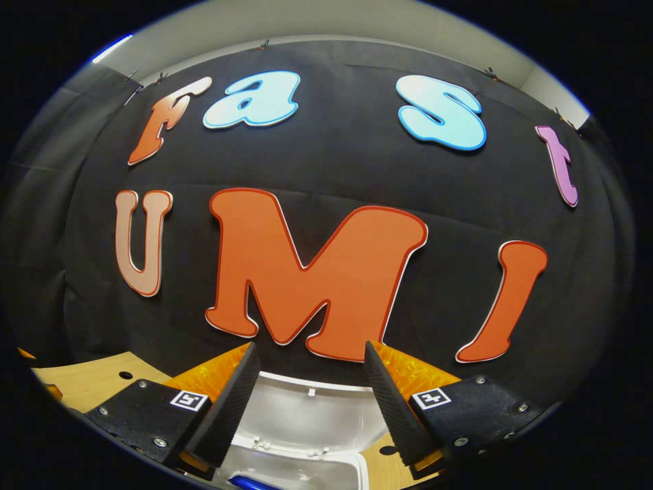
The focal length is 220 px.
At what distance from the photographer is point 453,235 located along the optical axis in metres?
0.276

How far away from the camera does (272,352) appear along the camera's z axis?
0.313 m

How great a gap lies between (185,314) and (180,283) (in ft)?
0.236

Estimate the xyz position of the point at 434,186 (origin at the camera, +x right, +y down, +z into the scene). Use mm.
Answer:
(159, -97, 278)

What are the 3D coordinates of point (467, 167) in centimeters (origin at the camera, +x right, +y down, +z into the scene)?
(22.6, -14.0, 27.0)

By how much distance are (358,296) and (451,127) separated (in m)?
0.352

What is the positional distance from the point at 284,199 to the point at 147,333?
0.524 meters

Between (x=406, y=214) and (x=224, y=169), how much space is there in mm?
295

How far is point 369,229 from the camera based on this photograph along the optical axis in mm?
287

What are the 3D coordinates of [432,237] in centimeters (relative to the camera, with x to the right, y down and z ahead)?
(15.0, -1.2, 27.9)

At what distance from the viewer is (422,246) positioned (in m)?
0.281

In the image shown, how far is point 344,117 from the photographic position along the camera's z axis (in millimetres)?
292

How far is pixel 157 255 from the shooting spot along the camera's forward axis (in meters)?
0.336

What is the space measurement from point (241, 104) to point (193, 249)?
0.327 m

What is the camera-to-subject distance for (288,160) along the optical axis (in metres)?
0.301

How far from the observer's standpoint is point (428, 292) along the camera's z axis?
11.08 inches

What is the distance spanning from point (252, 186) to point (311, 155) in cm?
10.4

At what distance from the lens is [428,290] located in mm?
281
